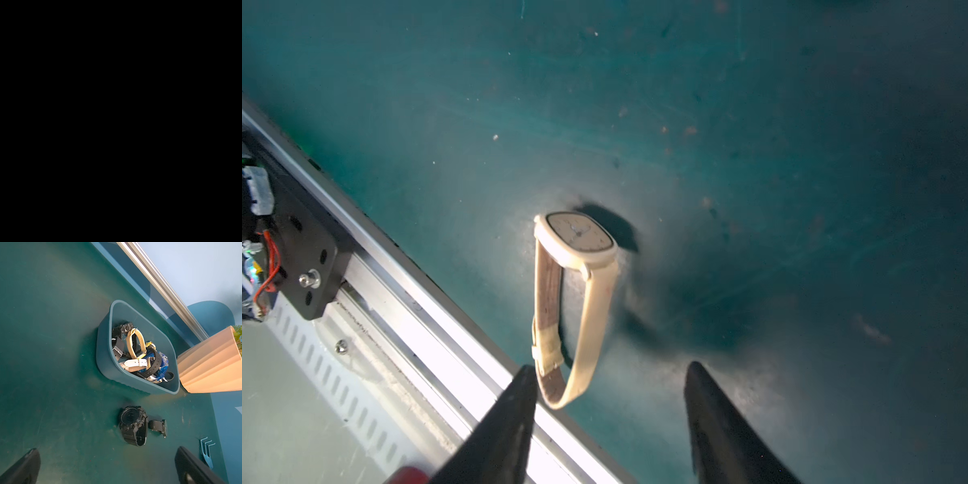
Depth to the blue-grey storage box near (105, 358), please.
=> 24.8 centimeters
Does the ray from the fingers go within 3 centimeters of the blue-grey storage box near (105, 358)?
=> Yes
